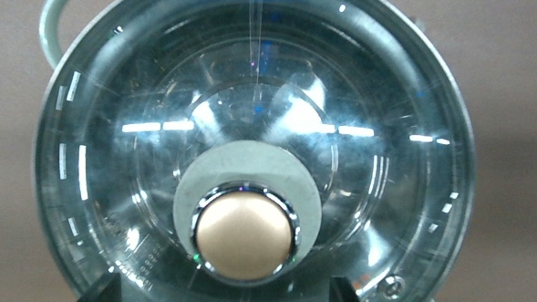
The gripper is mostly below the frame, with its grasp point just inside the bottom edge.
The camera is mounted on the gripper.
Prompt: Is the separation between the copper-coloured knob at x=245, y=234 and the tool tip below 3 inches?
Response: yep

